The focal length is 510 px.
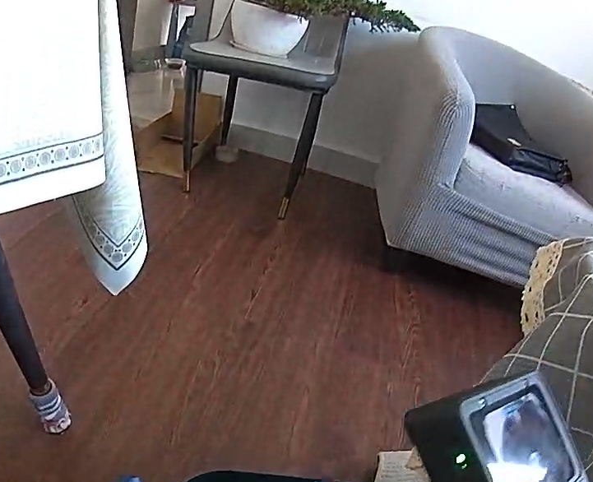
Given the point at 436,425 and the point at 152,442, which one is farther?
the point at 152,442

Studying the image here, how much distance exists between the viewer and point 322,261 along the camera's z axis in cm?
129.8

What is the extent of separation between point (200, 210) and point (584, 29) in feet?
4.738

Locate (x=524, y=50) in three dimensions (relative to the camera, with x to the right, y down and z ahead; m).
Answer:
(0.782, -0.687, 1.529)

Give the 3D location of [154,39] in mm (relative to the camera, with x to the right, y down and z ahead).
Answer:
(-806, -1274, 2849)

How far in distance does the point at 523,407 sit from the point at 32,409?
749 millimetres

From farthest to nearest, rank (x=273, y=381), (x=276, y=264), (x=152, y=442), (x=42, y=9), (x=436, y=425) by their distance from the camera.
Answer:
(x=276, y=264) > (x=273, y=381) > (x=152, y=442) > (x=42, y=9) > (x=436, y=425)

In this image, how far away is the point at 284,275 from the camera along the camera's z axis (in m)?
1.198

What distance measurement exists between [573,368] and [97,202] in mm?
455

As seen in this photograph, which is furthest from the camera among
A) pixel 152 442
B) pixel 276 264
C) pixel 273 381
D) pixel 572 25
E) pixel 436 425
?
pixel 572 25

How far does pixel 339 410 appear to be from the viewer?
33.90 inches

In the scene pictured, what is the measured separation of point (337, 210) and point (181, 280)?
2.170 ft

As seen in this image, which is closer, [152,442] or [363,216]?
[152,442]

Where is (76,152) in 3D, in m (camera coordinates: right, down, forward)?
(-0.185, -0.084, 0.406)

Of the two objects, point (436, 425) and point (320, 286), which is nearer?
point (436, 425)

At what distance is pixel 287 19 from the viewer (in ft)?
4.321

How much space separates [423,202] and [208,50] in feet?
2.259

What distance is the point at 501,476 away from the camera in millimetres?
154

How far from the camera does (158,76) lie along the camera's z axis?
8.982 ft

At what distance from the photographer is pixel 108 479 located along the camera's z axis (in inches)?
24.59

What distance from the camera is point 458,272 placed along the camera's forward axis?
4.738ft

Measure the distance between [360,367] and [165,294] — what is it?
42.7cm

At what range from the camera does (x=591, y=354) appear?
11.45 inches
